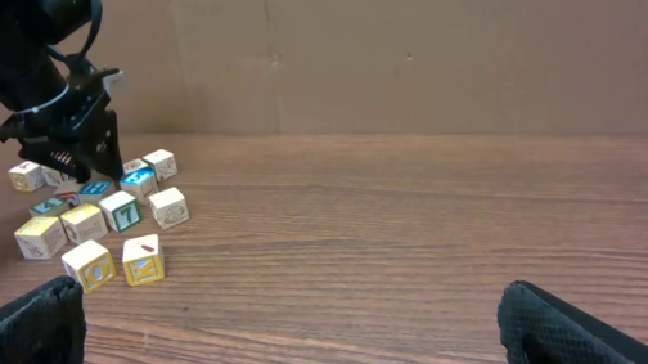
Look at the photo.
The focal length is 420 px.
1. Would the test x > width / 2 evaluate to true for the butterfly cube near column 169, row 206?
no
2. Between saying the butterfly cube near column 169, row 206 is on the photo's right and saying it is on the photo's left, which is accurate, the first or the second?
the second
